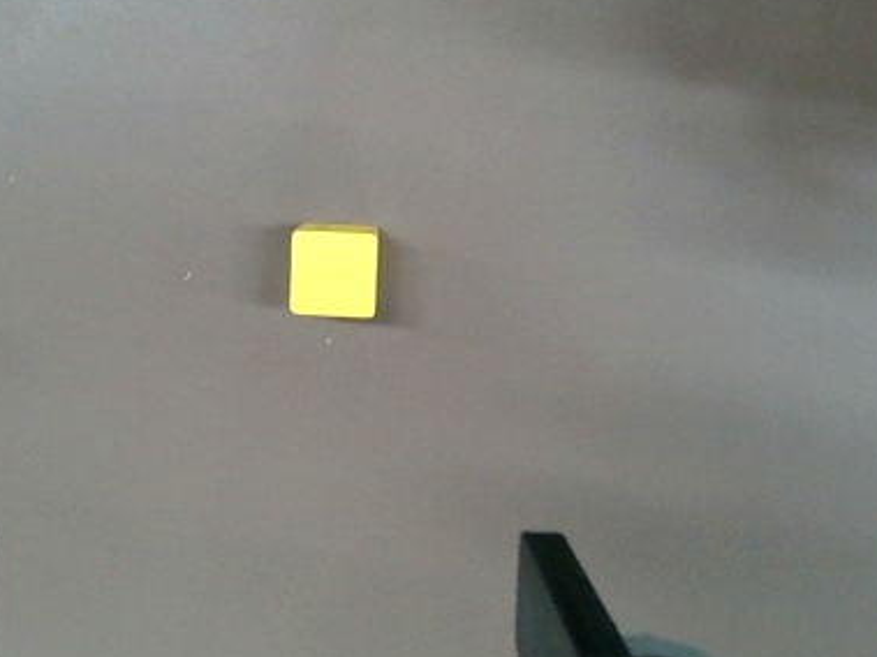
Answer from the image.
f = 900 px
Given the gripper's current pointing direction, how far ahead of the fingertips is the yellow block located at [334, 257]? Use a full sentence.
Along the tool axis, the yellow block located at [334, 257] sits beyond the tool tip by 36.0 cm.
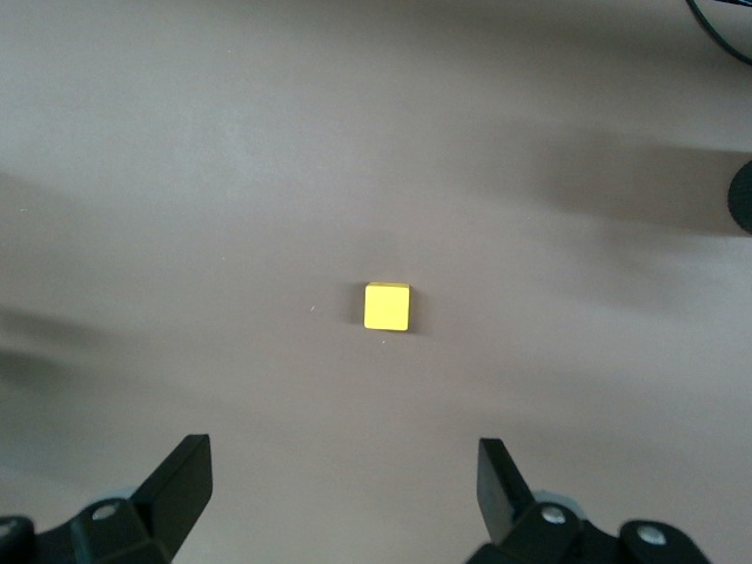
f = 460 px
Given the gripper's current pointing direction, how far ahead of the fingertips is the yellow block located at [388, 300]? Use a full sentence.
Along the tool axis, the yellow block located at [388, 300] sits beyond the tool tip by 36.1 cm.
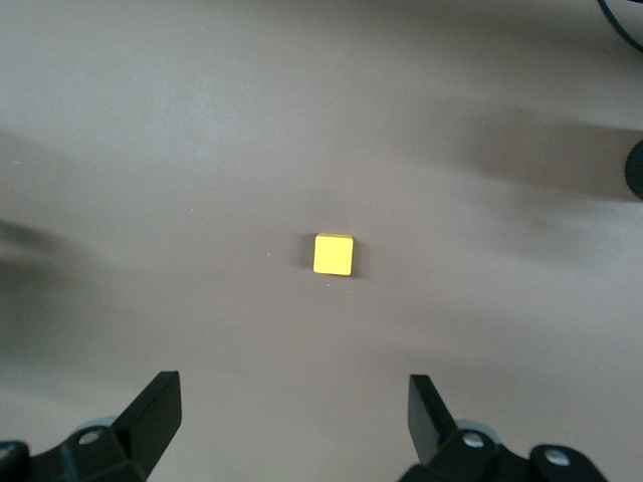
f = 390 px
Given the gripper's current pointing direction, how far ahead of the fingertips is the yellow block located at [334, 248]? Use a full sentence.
Along the tool axis, the yellow block located at [334, 248] sits beyond the tool tip by 36.0 cm.
